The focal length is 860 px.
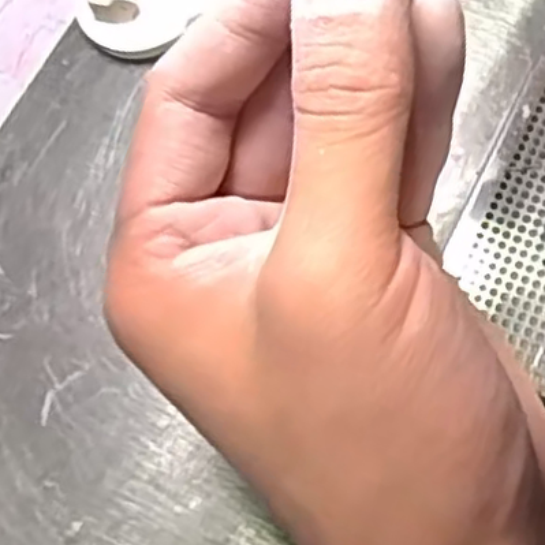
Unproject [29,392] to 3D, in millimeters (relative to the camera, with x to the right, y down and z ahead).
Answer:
(-71, 35, 272)

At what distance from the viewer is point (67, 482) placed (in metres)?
0.265

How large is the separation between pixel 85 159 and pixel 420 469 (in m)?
0.183

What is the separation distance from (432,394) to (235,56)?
0.228 ft

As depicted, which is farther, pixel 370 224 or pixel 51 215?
pixel 51 215

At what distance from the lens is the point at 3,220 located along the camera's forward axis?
285 millimetres

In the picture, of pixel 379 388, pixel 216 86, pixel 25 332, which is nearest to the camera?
pixel 379 388

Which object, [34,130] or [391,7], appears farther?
[34,130]

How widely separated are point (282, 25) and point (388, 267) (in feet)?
0.163

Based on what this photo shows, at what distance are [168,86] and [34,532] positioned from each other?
15.4cm

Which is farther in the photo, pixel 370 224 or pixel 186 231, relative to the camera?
pixel 186 231

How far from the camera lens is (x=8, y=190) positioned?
28.8cm

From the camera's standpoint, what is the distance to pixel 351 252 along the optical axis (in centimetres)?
13.7

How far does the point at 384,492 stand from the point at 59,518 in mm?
148

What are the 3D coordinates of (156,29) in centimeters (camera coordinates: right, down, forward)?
(-3.8, -8.0, 28.1)

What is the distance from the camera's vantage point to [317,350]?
0.450 feet

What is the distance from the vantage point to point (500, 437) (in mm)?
144

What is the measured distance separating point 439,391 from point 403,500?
0.018 m

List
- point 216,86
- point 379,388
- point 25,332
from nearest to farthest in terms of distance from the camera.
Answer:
point 379,388
point 216,86
point 25,332

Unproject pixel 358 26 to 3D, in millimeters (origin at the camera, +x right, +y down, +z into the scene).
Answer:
(14, -42, 141)

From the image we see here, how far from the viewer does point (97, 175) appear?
0.932ft

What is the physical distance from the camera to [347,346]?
0.447ft

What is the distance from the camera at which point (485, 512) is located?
0.142 metres
